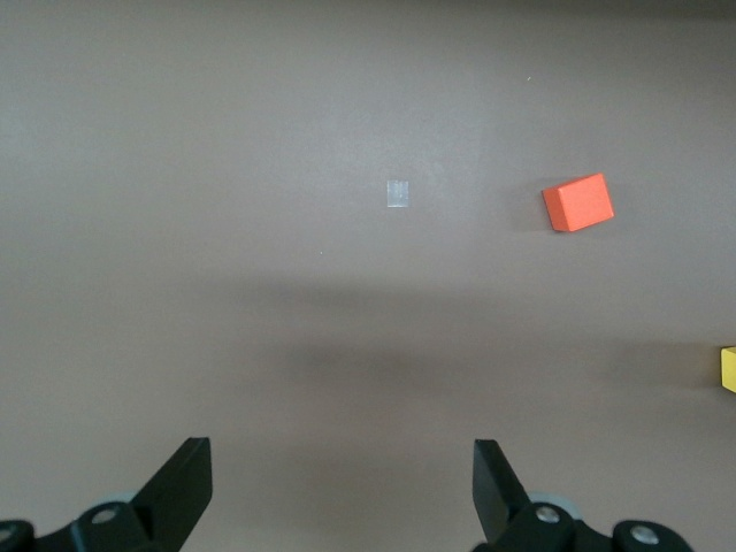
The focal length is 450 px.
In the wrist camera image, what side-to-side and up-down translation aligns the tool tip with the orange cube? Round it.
right by 23 cm, up by 12 cm

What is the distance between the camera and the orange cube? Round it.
47 cm

